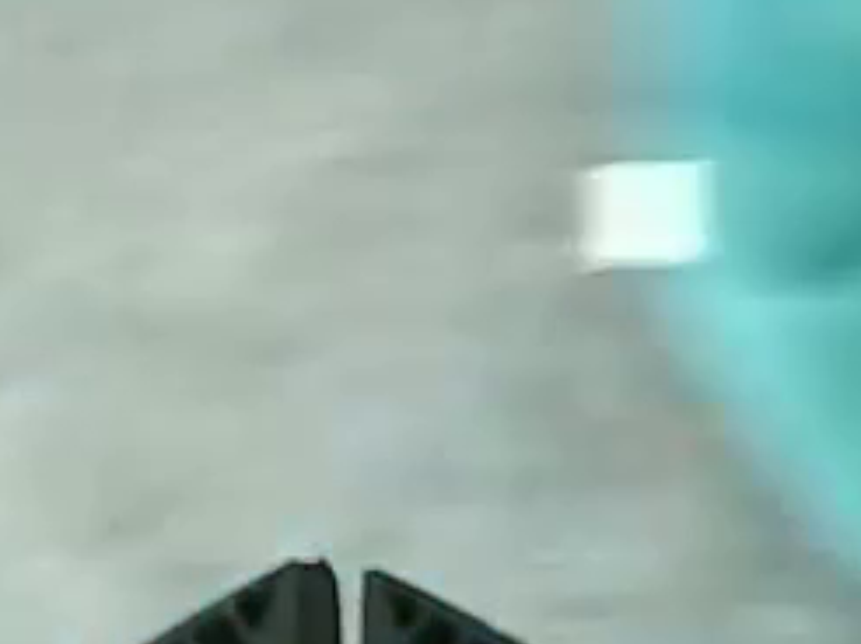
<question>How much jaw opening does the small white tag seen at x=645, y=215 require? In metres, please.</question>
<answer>0.019 metres</answer>
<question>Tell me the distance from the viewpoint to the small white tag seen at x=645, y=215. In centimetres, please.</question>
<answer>21.0 centimetres</answer>
